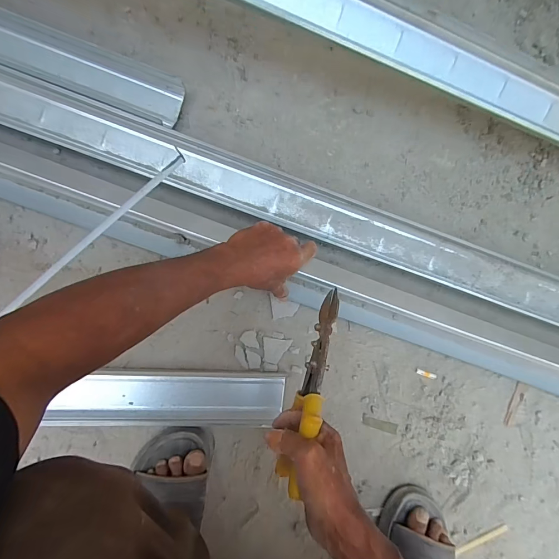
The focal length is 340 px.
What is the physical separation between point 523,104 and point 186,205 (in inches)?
21.81

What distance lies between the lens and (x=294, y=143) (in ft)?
1.819

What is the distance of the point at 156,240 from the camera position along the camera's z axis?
1.670 ft

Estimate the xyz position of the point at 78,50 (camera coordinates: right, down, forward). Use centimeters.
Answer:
(-30.6, -35.0, 51.1)

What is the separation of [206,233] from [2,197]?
32.1cm

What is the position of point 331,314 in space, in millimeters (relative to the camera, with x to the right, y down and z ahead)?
(68, 46, 440)

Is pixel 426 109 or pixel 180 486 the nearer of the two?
pixel 180 486

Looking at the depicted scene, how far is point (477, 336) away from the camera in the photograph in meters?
0.481

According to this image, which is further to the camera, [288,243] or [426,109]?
[426,109]

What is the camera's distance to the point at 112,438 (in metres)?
0.499

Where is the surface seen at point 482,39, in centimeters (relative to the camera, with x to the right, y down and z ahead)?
(29.2, -34.4, 47.4)

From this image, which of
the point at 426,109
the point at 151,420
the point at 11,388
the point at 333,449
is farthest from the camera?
the point at 426,109

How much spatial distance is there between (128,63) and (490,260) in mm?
663

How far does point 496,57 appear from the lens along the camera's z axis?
480 millimetres

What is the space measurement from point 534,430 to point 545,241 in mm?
338

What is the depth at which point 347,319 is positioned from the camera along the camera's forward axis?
544 millimetres

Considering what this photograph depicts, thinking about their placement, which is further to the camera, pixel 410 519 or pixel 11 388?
pixel 410 519

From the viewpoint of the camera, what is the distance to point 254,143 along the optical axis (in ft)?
1.791

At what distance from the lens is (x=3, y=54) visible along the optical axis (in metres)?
0.487

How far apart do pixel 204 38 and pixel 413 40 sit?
325 mm

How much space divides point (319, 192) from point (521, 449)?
1.834 ft

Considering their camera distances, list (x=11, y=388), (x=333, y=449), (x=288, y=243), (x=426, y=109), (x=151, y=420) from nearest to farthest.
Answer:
(x=11, y=388) → (x=333, y=449) → (x=288, y=243) → (x=151, y=420) → (x=426, y=109)

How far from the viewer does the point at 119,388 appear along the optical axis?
0.503m
